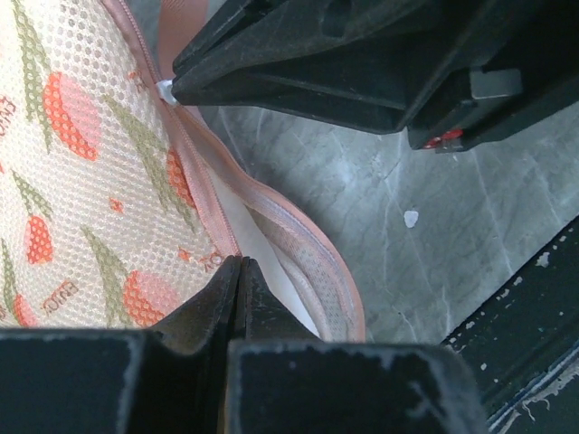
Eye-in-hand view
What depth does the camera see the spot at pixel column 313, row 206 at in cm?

23.0 centimeters

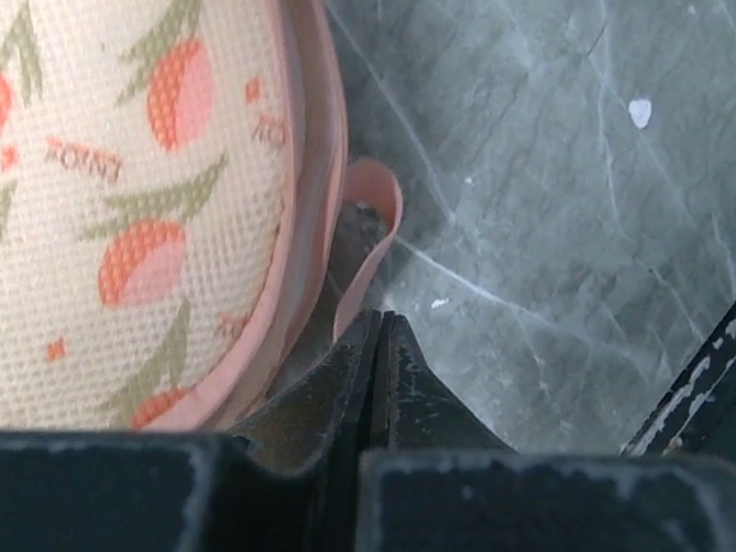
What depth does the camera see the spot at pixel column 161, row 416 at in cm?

19.0 centimeters

